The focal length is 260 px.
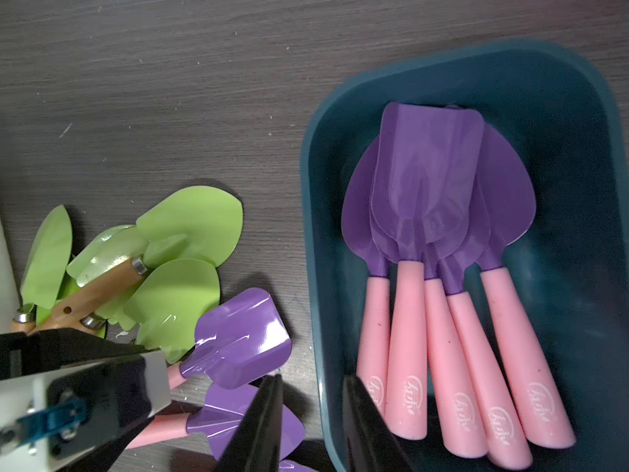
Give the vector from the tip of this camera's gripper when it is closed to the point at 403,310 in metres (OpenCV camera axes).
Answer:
(0.057, -0.005, 0.080)

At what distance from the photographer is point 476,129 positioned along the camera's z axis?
6.73 inches

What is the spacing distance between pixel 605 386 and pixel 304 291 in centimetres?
19.1

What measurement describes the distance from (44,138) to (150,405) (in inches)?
12.82

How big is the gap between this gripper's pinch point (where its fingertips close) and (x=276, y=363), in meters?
0.14

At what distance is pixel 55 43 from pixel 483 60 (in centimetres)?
41.8

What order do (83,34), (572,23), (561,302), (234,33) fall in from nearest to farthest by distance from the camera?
(561,302), (572,23), (234,33), (83,34)

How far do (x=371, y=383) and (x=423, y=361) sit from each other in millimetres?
36

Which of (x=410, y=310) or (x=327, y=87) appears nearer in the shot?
(x=410, y=310)

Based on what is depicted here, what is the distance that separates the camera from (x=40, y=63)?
0.976 feet

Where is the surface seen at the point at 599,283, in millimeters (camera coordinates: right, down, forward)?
(154, 24, 141)

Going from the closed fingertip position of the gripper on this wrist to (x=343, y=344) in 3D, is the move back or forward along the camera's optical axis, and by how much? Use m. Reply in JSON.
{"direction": "forward", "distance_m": 0.107}

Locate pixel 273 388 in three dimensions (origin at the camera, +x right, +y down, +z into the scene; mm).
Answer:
(-14, 49, 90)

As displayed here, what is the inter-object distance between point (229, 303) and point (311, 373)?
0.300ft

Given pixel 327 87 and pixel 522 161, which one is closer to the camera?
pixel 522 161

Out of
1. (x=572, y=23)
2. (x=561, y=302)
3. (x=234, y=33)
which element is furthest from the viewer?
(x=234, y=33)

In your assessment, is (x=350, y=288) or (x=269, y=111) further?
(x=269, y=111)

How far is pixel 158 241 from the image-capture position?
0.818ft

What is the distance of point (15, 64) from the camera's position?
12.05 inches

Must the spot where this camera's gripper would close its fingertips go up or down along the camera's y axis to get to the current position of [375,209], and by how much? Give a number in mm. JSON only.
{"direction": "up", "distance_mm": 68}

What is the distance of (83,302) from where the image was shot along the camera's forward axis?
237 millimetres

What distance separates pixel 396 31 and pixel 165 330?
31.9 centimetres

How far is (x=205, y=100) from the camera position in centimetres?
25.2

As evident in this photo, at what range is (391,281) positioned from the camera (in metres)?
0.20

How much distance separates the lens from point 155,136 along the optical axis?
264mm

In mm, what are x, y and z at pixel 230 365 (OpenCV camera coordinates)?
(-73, 105, 230)

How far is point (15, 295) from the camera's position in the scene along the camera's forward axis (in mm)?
291
